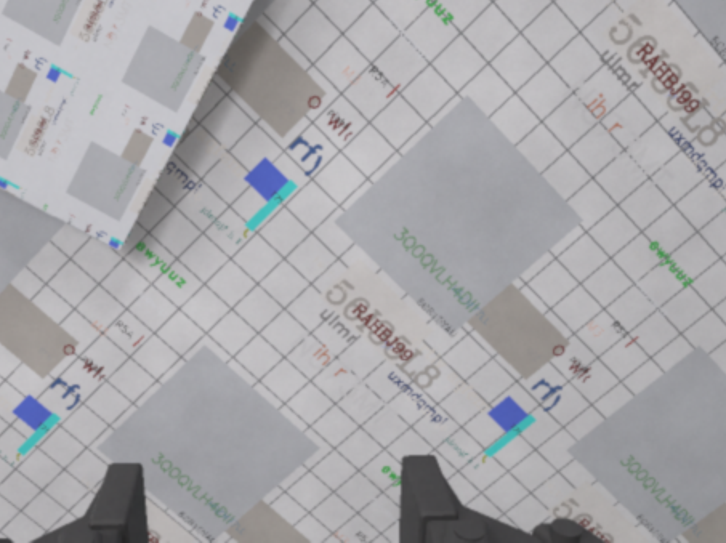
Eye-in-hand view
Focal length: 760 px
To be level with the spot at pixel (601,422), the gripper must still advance 225 mm.
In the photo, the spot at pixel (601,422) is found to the right of the gripper.
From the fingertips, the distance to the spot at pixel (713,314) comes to 318 mm.
